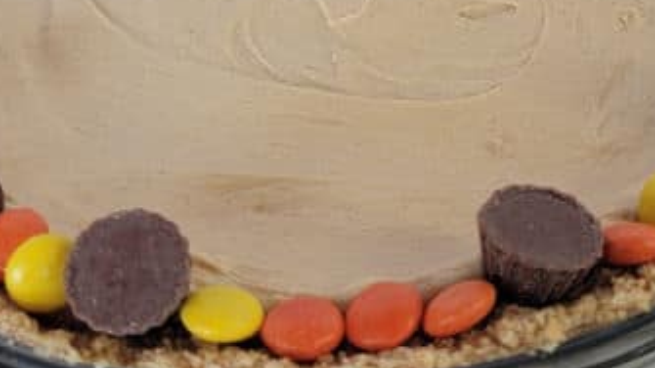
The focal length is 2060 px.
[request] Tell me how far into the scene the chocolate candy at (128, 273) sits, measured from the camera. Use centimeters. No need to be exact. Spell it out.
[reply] Thirty-nine centimetres
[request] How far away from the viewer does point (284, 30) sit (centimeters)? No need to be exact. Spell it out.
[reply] Forty-seven centimetres
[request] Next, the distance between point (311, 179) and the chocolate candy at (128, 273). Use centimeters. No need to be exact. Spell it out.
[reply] Five centimetres
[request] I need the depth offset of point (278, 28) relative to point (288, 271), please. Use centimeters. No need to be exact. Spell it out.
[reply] Six centimetres
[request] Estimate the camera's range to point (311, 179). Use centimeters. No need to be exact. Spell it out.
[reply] Forty-three centimetres
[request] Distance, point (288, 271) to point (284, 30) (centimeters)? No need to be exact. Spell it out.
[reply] Eight centimetres
